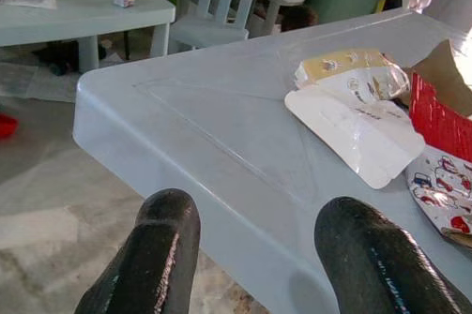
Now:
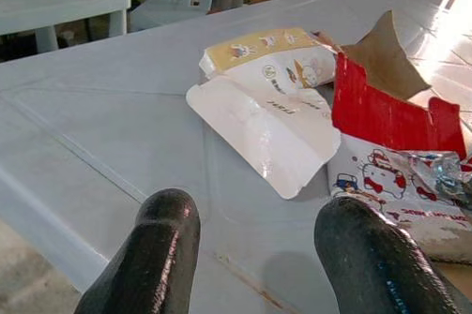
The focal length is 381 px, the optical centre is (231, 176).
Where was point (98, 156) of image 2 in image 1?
[222, 142]
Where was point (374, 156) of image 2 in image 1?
[443, 161]
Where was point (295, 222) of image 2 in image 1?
[384, 207]
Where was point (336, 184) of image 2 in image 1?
[414, 181]
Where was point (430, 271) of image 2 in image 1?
on the gripper
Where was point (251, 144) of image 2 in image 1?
[344, 142]
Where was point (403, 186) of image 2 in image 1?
[469, 188]
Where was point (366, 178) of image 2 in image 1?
[438, 178]
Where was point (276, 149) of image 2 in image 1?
[367, 147]
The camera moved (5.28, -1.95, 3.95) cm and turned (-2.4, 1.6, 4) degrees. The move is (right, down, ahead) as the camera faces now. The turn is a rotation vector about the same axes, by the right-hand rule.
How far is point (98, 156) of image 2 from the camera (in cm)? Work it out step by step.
Match in image 1: (222, 142)
Lens distortion: small
Without the rotation = (222, 142) rotated by (2.4, -1.6, -4) degrees = (208, 127)
Parallax in x = 208 - 98 = 110 px
Pixels from centre = 208 - 231 = -23 px
Depth = (focal length * move right - pixels from centre * move ahead) / parallax = (381 * 5.28 - (-23) * 3.95) / 110 = (2011.68 - (-90.85)) / 110 = 2102.53 / 110 = 19.1 cm
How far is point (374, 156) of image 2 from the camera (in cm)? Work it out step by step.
Match in image 1: (443, 161)
Lens distortion: small
Without the rotation = (443, 161) rotated by (2.4, -1.6, -4) degrees = (428, 131)
Parallax in x = 428 - 374 = 54 px
Pixels from centre = 428 - 231 = 197 px
Depth = (focal length * move right - pixels from centre * move ahead) / parallax = (381 * 5.28 - 197 * 3.95) / 54 = (2011.68 - 778.15) / 54 = 1233.53 / 54 = 22.8 cm
